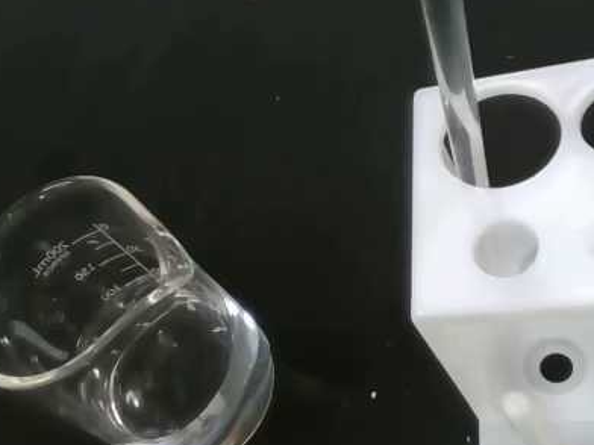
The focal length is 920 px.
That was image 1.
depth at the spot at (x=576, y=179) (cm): 23.3
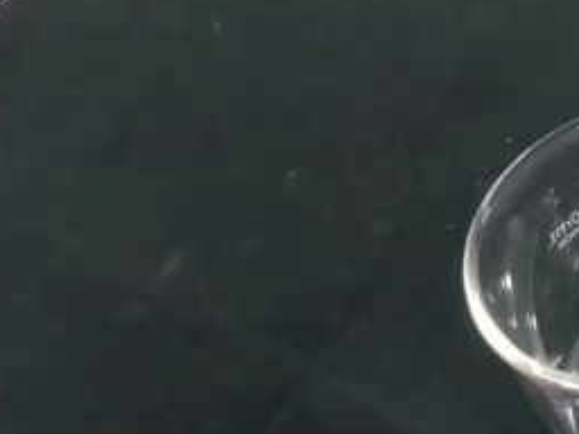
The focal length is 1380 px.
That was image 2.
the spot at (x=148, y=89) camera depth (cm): 50.2
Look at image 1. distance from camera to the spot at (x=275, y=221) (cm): 37.1
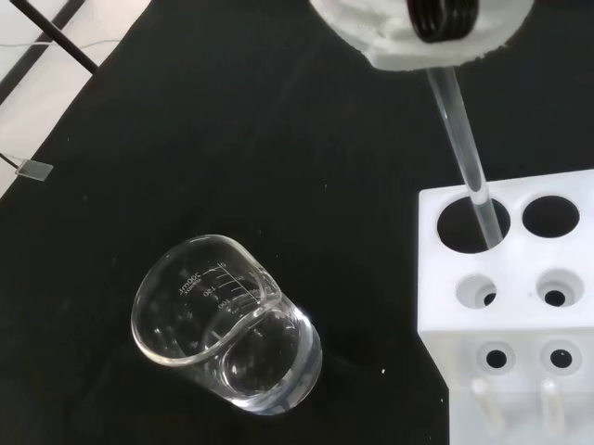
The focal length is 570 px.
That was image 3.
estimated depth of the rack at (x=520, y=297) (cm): 22.3
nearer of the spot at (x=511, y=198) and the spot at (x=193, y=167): spot at (x=511, y=198)
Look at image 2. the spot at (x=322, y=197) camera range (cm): 43.7
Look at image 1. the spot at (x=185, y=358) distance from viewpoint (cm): 29.6
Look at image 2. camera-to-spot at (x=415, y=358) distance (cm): 38.6
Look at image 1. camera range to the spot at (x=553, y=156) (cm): 23.7
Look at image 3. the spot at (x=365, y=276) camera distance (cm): 35.5
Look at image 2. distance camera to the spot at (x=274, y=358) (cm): 40.8
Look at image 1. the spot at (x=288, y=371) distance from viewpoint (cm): 33.6
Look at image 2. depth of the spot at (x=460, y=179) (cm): 41.7
